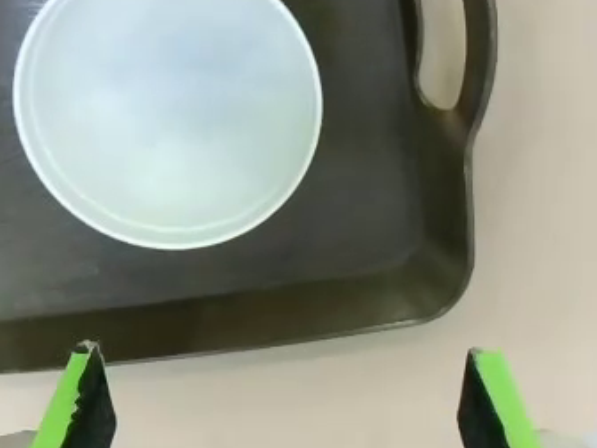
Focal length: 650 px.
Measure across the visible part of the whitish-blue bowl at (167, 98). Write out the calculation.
Real size ≈ 11.5 cm
Edge pixels: (13, 100), (322, 100)
Size in the image = 322 - 13 = 309 px
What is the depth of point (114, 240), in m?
0.32
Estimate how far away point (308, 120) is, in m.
0.23
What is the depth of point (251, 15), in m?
0.26
